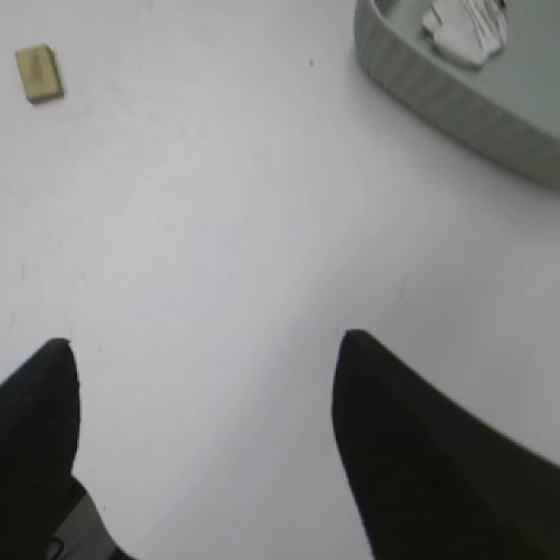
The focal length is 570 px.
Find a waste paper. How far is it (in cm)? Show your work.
Location: (468, 30)
Opposite edges: (427, 35), (506, 35)
Apparent size = 506 - 427 = 79 px
Actual size ≈ 4.5 cm
Distance = focal length · actual size / apparent size = 570 · 4.5 / 79 = 32.5 cm
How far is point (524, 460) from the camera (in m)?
0.07
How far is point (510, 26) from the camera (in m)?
0.34
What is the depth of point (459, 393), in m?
0.35
